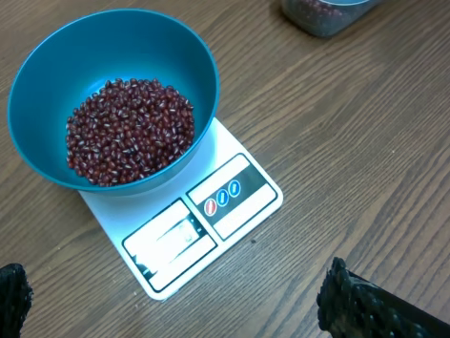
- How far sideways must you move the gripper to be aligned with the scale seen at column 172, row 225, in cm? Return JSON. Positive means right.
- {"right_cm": -0.7}
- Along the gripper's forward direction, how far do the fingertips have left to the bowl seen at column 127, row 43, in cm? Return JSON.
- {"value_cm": 24.9}
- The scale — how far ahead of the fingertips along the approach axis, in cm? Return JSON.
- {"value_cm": 16.1}
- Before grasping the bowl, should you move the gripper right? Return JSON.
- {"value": false}
